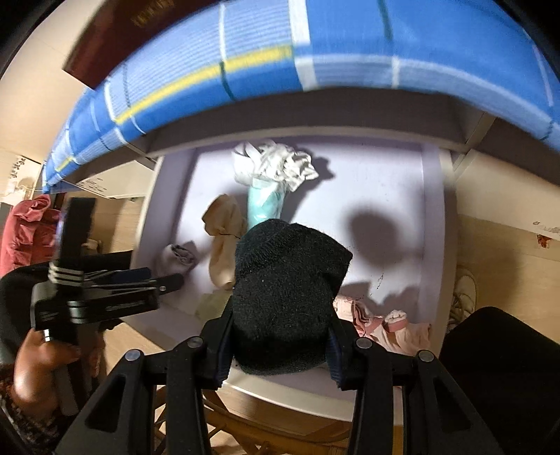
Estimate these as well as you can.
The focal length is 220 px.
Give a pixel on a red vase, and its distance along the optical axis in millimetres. I can't find the red vase in this picture.
Is there a fuzzy black knit sock in this image? Yes or no? Yes.
